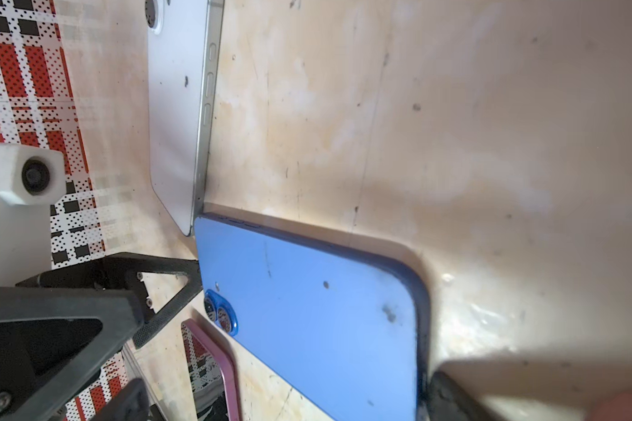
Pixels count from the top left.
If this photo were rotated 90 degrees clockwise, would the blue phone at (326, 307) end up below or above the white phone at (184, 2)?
below
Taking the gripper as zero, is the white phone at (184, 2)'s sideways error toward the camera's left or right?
left
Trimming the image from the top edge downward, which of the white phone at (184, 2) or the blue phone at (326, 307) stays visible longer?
the blue phone
